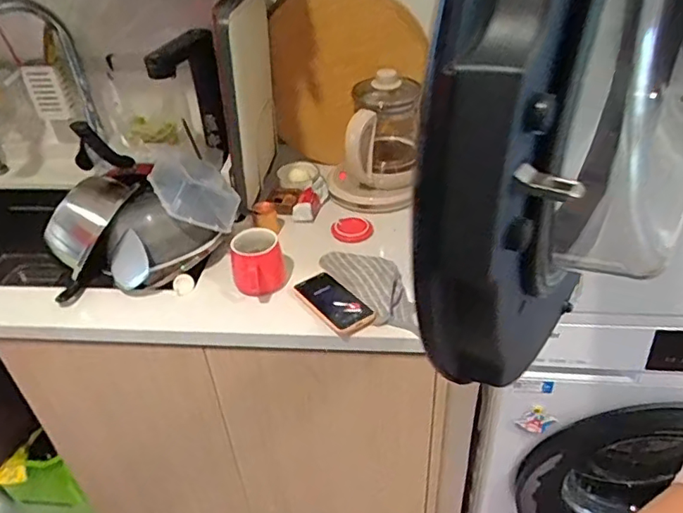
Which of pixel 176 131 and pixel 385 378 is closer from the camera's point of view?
pixel 385 378

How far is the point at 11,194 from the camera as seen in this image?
141.2 centimetres

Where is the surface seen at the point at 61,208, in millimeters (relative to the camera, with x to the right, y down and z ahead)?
(-520, -90, 1028)

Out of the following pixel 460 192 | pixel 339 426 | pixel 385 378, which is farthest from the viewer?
pixel 339 426

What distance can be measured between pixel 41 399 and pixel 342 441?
0.599 metres

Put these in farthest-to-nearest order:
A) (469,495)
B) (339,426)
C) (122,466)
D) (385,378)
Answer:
(469,495), (122,466), (339,426), (385,378)

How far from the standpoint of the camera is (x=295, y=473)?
3.956 ft

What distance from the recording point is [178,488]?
49.39 inches

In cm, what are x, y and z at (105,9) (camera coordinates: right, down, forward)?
(-50.2, -52.6, 118.0)

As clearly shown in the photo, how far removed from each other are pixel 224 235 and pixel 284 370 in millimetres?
276

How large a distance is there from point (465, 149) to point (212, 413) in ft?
3.151

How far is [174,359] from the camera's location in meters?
0.962

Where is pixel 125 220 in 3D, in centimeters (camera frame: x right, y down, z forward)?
(-39.3, -6.5, 100.7)

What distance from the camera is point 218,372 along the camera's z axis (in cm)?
97.4

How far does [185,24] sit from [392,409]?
925 millimetres

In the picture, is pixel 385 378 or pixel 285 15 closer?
pixel 385 378

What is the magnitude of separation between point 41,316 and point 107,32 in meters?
0.645

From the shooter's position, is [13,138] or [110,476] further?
[13,138]

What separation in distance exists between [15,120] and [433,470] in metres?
1.323

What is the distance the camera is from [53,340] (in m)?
0.949

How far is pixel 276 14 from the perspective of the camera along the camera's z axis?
1.176 meters

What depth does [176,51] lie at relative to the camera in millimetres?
1093

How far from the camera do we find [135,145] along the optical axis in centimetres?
120.3
